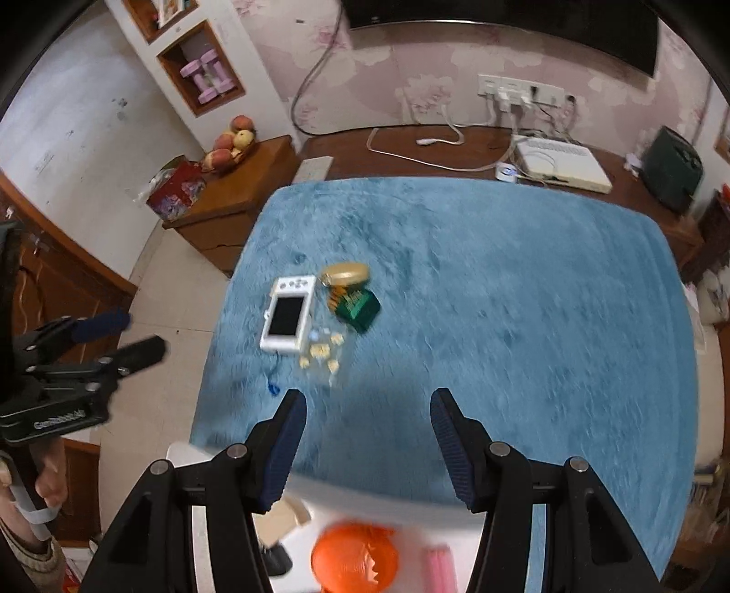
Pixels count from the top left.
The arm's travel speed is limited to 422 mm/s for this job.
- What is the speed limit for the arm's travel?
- 422 mm/s
- pixel (310, 421) or pixel (135, 319) nearer to camera
- Pixel (310, 421), by the look of it.
- What's the straight distance from the tan oval case at pixel (345, 272) over to the white bin at pixel (180, 454) in cm?
- Estimated: 24.7 cm.
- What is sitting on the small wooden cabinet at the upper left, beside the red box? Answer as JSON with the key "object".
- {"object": "a pile of fruit"}
- Who's farther from the camera here, the wooden shelf at pixel (456, 153) or the tan oval case at pixel (345, 272)?
- My answer is the wooden shelf.
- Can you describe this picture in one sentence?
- Black gripper jaws reach over a table covered with a blue cloth, where a few small items lie near a white container, in a room with floral wallpaper.
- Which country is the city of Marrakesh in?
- Marrakesh is in Morocco.
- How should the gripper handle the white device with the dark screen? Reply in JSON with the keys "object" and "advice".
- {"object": "white device with a dark screen", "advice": "Grip it gently by its side edges and avoid pressing on the screen or buttons."}
- please estimate depth for the white bin at pixel (180, 454)
In cm, please.
- The white bin at pixel (180, 454) sits about 20.1 cm away.
